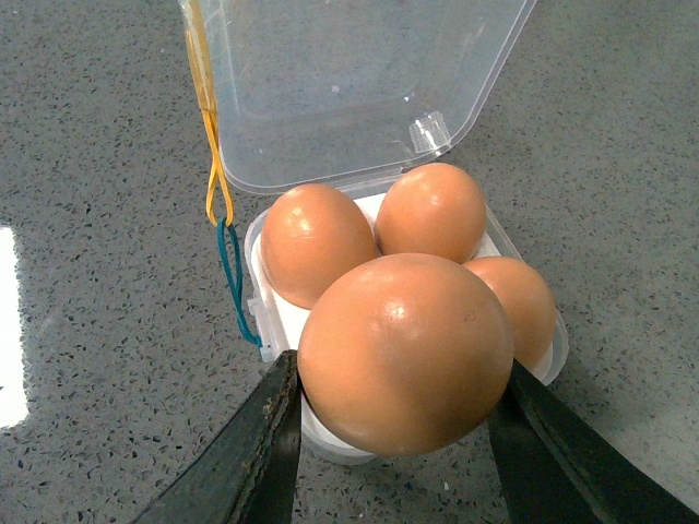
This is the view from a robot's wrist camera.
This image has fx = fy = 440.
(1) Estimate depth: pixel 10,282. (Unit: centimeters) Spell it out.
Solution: eighteen centimetres
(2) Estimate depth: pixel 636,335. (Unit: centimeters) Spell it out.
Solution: nineteen centimetres
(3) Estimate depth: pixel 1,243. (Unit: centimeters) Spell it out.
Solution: nineteen centimetres
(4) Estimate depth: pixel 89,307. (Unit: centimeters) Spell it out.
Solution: eighteen centimetres
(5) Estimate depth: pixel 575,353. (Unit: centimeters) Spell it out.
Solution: nineteen centimetres
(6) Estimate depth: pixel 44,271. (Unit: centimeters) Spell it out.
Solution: nineteen centimetres
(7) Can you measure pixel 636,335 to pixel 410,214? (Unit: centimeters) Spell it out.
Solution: twelve centimetres
